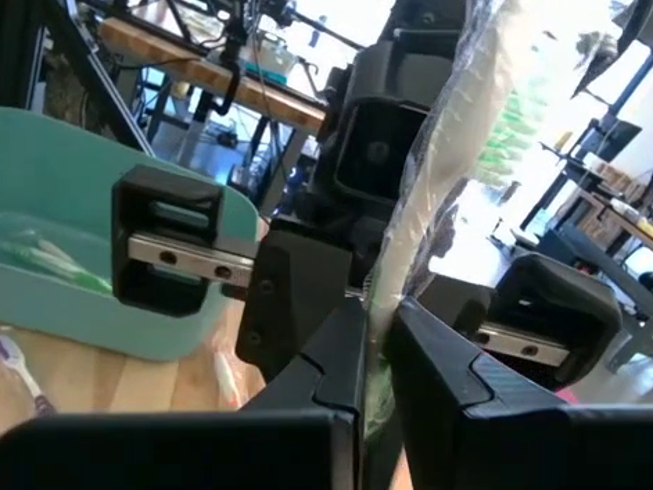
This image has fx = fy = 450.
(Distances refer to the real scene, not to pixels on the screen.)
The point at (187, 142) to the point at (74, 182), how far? 2.24 m.
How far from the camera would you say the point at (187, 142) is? 2.61 m.
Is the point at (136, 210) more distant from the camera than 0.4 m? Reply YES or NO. NO.
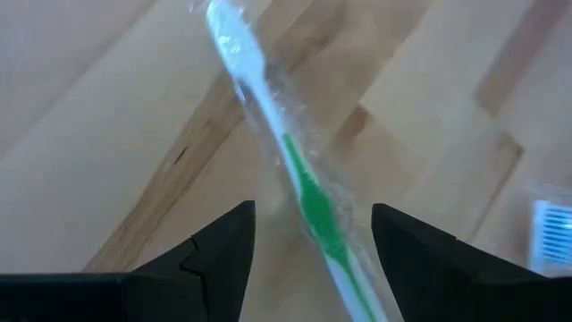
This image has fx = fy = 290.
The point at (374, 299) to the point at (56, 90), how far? 0.15 m.
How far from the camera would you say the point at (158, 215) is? 0.11 m.
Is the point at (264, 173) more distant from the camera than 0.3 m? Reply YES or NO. NO.
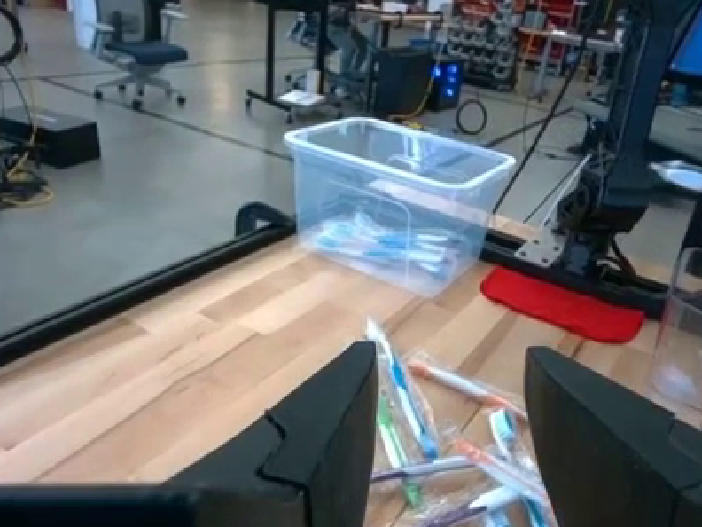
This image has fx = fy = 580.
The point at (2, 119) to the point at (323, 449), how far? 3.66 m.
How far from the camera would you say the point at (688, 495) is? 0.05 m.
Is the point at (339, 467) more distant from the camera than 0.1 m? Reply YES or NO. NO.
